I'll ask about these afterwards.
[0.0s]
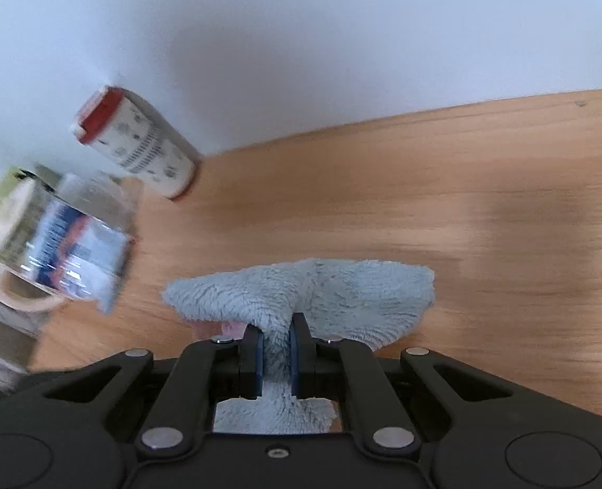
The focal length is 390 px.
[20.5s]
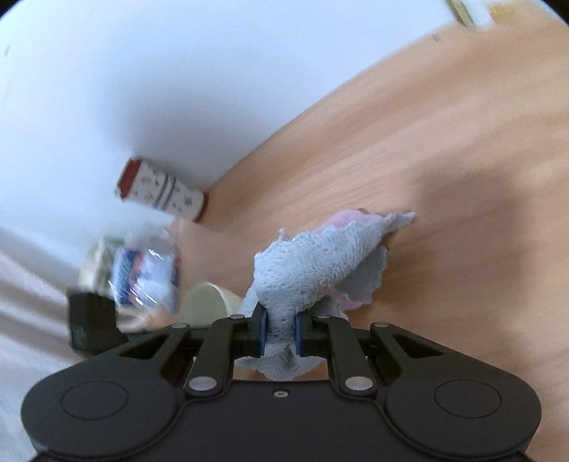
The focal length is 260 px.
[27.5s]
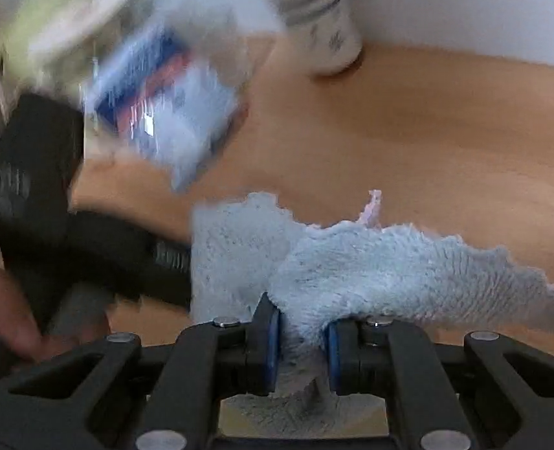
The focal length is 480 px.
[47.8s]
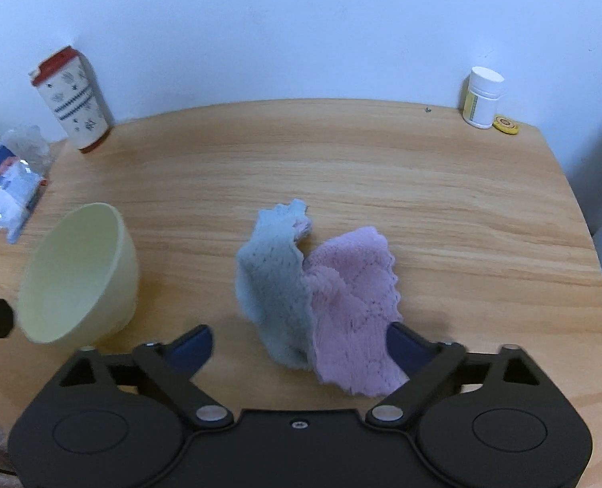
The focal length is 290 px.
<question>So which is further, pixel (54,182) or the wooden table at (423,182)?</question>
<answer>Of the pair pixel (54,182) and the wooden table at (423,182), the one farther out is pixel (54,182).</answer>
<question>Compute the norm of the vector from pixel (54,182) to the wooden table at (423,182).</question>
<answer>The distance of pixel (54,182) from the wooden table at (423,182) is about 52.8 centimeters.</answer>
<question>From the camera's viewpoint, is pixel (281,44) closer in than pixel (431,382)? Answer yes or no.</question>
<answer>No.</answer>
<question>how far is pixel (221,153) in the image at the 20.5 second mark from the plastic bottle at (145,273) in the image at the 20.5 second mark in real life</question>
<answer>The distance from the plastic bottle at (145,273) in the image at the 20.5 second mark to pixel (221,153) in the image at the 20.5 second mark is 28.3 centimeters.</answer>
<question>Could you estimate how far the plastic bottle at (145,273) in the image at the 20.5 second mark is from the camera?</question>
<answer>The camera depth at the plastic bottle at (145,273) in the image at the 20.5 second mark is 48.7 centimeters.</answer>
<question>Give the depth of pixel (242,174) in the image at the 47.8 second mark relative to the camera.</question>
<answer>The z-distance from the camera to pixel (242,174) in the image at the 47.8 second mark is 28.0 centimeters.</answer>
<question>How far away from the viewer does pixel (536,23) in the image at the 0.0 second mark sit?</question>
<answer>From where the picture was taken, pixel (536,23) in the image at the 0.0 second mark is about 22.7 centimeters away.</answer>
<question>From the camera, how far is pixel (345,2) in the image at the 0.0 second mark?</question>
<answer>The camera sees pixel (345,2) in the image at the 0.0 second mark at a depth of 27.4 centimeters.</answer>
